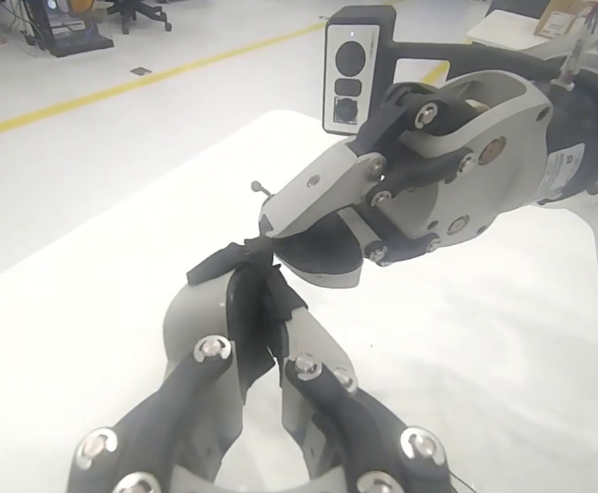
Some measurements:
**Question:** Pixel [4, 36] — depth (mm)?
**Answer:** 2303 mm

**Question:** What depth does the camera see pixel [165, 100] at (mm)?
**Answer:** 2052 mm

**Question:** How distant is pixel [533, 459] from pixel [290, 417] (mm)?
**Answer:** 311 mm

**Question:** distance from pixel [165, 100] to pixel [229, 33] (mm)?
**Answer:** 1511 mm

